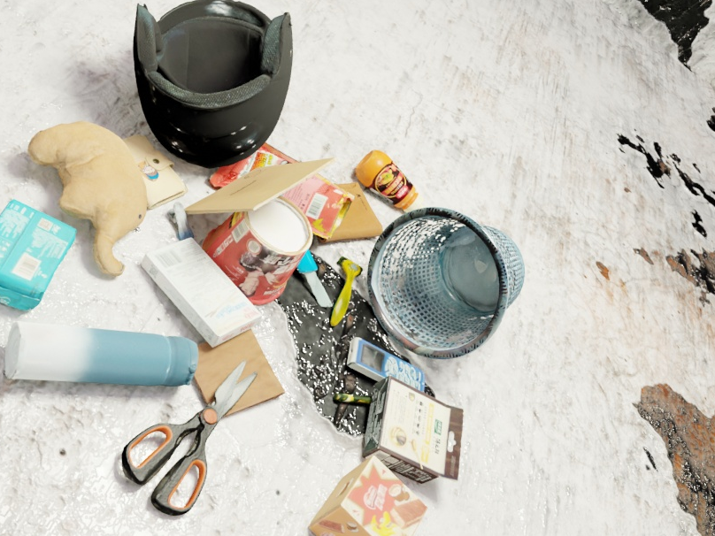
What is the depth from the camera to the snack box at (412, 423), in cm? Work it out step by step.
Opposite edges: (411, 387), (411, 480)
Actual size parallel to the image plane: about 12.8 cm
Size in the image = 480 - 387 = 93 px
Focal length: about 810 px
Distance = focal length * actual size / size in the image = 810 * 12.8 / 93 = 111.5 cm
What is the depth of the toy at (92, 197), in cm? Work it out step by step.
Opposite edges: (38, 131), (123, 271)
Actual size parallel to the image plane: about 21.7 cm
Size in the image = sqrt((123 - 38)^2 + (271 - 131)^2) = 164 px
Distance = focal length * actual size / size in the image = 810 * 21.7 / 164 = 107.2 cm
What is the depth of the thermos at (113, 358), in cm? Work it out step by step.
Opposite edges: (4, 349), (197, 362)
Actual size parallel to the image plane: about 22.4 cm
Size in the image = sqrt((197 - 4)^2 + (362 - 349)^2) = 193 px
Distance = focal length * actual size / size in the image = 810 * 22.4 / 193 = 94.0 cm
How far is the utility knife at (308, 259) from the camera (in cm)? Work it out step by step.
Opposite edges: (302, 214), (330, 307)
Actual size parallel to the image plane: about 14.5 cm
Size in the image = sqrt((330 - 302)^2 + (307 - 214)^2) = 97 px
Distance = focal length * actual size / size in the image = 810 * 14.5 / 97 = 121.1 cm
